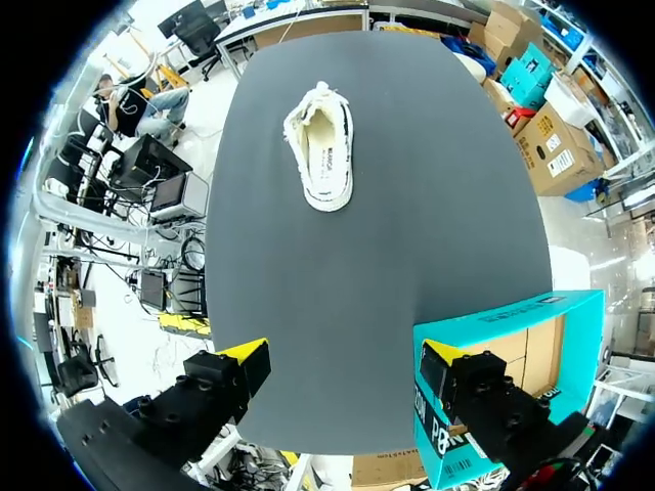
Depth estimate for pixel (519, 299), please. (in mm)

Approximately 295 millimeters.

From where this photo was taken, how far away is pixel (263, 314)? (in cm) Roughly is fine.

About 33 centimeters from the camera.

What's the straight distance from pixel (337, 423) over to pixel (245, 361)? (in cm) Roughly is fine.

Straight line: 32 centimeters.

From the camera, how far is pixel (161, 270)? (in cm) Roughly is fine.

Maybe 82 centimeters.

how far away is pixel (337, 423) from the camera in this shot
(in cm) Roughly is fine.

29 centimeters or so.

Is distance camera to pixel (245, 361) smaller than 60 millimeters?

no

